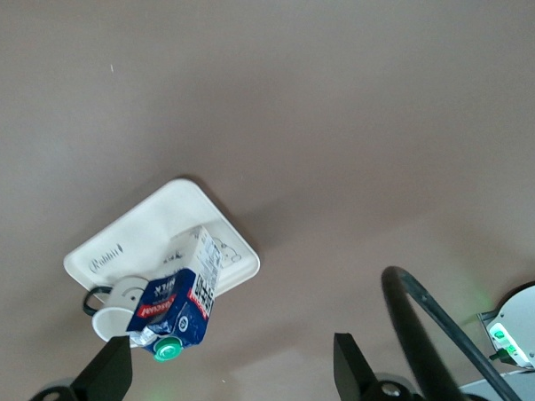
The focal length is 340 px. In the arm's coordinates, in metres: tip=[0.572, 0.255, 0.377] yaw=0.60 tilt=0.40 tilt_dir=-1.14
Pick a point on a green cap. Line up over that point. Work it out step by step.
Green cap: at (169, 346)
Spot straight below the gripper: (262, 127)
Offset right in the picture ≈ -0.106 m
Offset up in the picture ≈ -0.210 m
Picture right, in the arm's axes = (cos(yaw), sin(yaw)) = (cos(0.60), sin(0.60)) = (0.825, 0.565)
Picture up, in the arm's axes = (-sin(yaw), cos(yaw)) = (-0.565, 0.825)
Move = offset right * picture right + offset up * picture up = -0.106 * (0.825, 0.565) + (-0.210) * (-0.565, 0.825) = (0.031, -0.233) m
New position = tip + move = (0.572, 0.255) + (0.031, -0.233) = (0.603, 0.022) m
Length of the move = sqrt(0.031^2 + (-0.233)^2) = 0.235 m
Lined up to begin with (within 0.02 m)? 0.235 >= 0.02, so no
